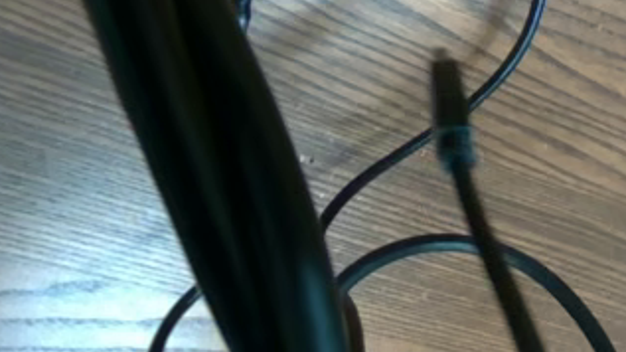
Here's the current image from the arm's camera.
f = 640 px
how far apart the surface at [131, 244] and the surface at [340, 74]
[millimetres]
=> 112 millimetres
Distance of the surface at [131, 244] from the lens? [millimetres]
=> 274 millimetres
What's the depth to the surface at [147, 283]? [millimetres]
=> 284 millimetres
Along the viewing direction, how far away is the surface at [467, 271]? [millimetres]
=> 311 millimetres
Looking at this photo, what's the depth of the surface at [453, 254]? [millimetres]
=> 305 millimetres
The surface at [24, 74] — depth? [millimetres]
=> 239 millimetres
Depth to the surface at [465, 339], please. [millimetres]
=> 330 millimetres
